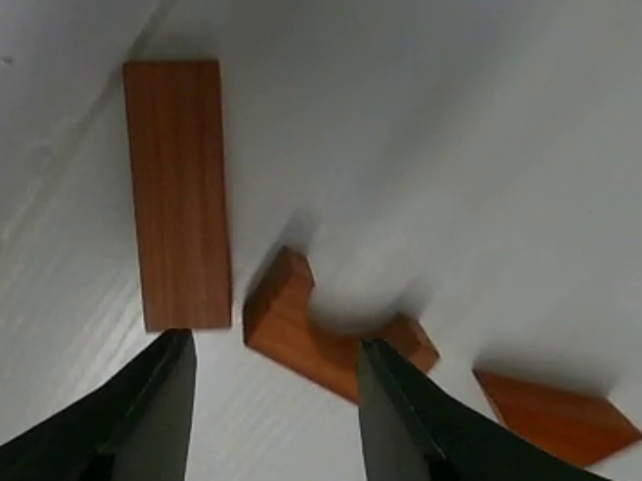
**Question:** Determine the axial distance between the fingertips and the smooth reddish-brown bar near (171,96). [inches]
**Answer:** 3.9 inches

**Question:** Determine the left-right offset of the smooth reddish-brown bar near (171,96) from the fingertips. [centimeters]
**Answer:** left 3.0 centimeters

